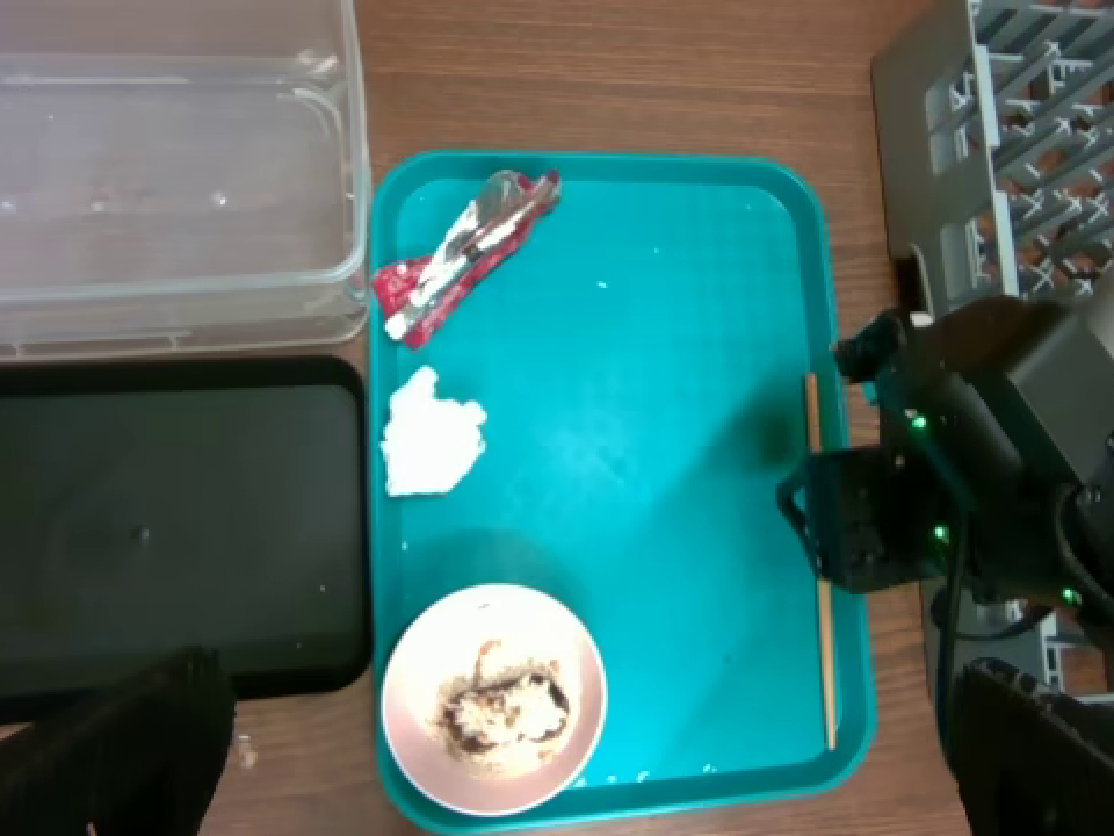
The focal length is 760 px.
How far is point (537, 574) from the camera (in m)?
0.465
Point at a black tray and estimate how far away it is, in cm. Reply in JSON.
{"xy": [110, 509], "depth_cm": 43.2}
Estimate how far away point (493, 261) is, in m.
0.464
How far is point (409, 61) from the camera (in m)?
0.507
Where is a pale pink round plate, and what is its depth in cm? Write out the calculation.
Location: (507, 614)
Endpoints: (413, 782), (577, 618)
Size in the image = √((577 − 413)² + (782 − 618)²) = 232 px
True size ≈ 12.1 cm
Distance = focal length × true size ÷ size in the image = 760 × 12.1 ÷ 232 = 39.6 cm
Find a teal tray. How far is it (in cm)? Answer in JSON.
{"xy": [630, 347], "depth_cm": 49.6}
